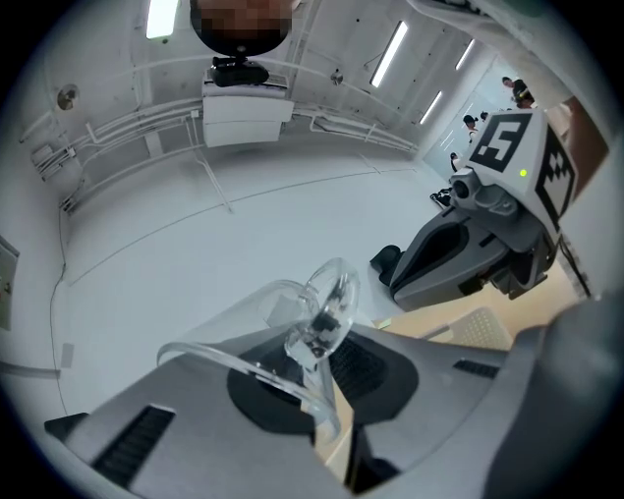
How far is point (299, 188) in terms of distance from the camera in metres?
1.38

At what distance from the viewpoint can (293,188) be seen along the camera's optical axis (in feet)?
4.45

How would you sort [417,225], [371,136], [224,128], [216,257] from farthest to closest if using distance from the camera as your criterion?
[371,136] > [417,225] > [224,128] > [216,257]

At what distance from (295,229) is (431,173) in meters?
5.29

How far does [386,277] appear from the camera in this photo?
1.04 meters

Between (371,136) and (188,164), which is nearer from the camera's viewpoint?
(188,164)

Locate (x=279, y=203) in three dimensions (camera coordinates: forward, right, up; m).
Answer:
(1.202, -0.273, 0.385)

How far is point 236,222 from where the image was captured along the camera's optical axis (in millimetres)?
996

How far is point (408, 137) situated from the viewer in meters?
3.56

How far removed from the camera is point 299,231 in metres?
1.12

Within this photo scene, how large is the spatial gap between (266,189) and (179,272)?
950mm

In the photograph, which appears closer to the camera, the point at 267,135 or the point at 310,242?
the point at 310,242

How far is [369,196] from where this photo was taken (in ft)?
5.59

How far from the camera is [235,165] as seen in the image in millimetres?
1292

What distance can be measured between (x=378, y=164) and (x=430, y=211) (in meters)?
1.31

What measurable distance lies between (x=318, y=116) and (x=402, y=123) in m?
3.56

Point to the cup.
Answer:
(293, 326)

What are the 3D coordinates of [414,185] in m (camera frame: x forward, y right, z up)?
(2.599, 2.139, 1.352)
